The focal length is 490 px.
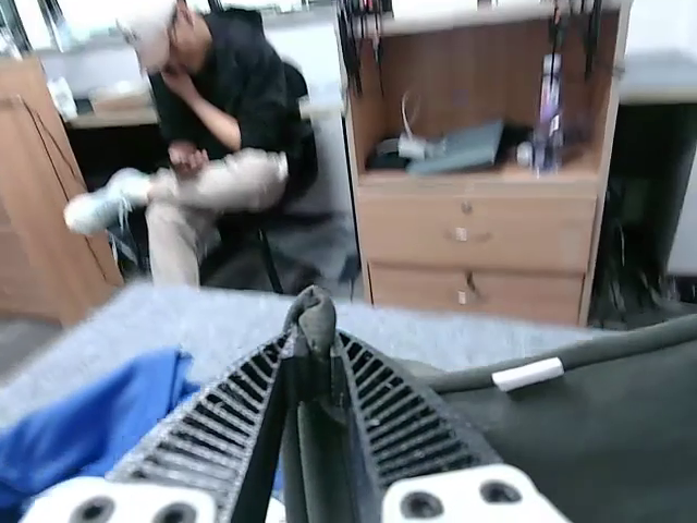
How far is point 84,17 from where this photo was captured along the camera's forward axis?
2.072 meters

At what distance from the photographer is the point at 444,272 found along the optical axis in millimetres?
1176

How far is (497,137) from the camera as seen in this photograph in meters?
1.112

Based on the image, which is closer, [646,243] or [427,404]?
[427,404]

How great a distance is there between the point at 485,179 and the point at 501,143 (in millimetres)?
165

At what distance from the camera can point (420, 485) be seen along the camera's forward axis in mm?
73

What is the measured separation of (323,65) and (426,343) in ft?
4.949

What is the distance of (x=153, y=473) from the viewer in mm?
80

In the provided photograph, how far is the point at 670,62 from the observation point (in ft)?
3.709

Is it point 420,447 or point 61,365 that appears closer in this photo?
point 420,447

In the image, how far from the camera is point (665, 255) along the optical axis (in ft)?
4.170

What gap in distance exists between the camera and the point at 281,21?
1734 mm

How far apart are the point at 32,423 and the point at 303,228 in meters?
1.685

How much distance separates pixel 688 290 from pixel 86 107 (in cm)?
204.7

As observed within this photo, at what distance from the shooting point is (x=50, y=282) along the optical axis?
1775mm

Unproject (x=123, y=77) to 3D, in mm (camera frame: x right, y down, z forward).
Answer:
(-863, -722, 2024)

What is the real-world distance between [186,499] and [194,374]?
409mm

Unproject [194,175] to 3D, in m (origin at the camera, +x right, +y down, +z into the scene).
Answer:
(-0.391, -0.219, 1.370)

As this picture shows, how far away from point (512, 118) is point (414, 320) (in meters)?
0.828

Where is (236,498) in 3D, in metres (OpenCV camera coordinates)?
(-0.015, 0.037, 0.076)

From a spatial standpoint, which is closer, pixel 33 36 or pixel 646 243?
pixel 646 243

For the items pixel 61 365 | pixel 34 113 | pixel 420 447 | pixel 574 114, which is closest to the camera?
pixel 420 447

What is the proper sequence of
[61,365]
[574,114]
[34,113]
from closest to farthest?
[61,365]
[574,114]
[34,113]
